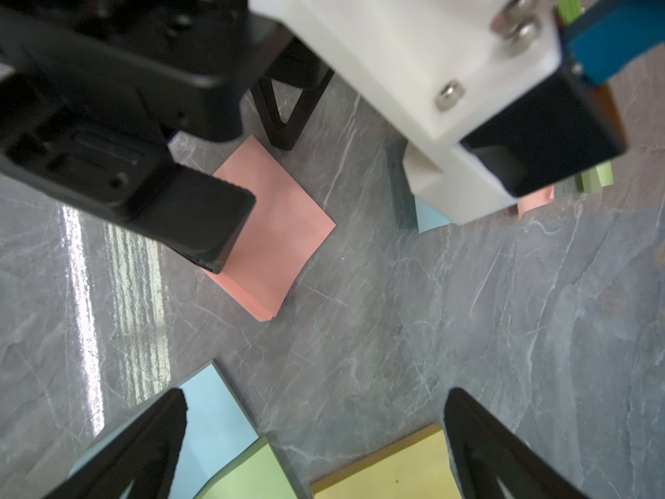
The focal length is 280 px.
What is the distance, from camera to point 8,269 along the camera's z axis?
0.133 m

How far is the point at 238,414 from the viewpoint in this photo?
0.535ft

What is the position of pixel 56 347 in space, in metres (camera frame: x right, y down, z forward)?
(-0.145, 0.048, 0.139)

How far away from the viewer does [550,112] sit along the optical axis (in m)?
0.069

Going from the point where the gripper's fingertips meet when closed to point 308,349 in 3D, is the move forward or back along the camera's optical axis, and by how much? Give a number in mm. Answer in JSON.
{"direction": "forward", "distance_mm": 92}

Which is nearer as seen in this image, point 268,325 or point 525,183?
point 525,183

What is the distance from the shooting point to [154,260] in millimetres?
157

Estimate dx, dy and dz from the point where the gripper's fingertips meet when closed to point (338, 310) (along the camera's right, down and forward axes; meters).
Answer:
(0.009, -0.010, 0.100)

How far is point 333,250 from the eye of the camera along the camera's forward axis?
0.644 ft

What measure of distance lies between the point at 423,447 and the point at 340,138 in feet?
0.707

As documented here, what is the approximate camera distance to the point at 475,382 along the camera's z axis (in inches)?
9.44

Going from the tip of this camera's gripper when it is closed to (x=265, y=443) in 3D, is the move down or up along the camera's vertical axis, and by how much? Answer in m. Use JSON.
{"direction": "down", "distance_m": 0.061}

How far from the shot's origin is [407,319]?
21.7cm

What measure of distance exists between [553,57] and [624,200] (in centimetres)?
36.8

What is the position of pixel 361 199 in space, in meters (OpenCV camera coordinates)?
(0.020, -0.034, 0.205)

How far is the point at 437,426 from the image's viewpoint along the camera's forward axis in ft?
0.715

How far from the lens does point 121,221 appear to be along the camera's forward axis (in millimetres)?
64

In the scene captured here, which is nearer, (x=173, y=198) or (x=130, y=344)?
(x=173, y=198)

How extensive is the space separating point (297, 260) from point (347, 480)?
13.8cm

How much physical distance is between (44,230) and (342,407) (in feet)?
0.662

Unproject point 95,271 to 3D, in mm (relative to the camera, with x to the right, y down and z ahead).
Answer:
(-130, 11, 146)

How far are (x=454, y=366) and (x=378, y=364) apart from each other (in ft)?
0.229

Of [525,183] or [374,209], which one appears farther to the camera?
[374,209]

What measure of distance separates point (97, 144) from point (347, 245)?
153 millimetres

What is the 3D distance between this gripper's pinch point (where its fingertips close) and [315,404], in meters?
0.104
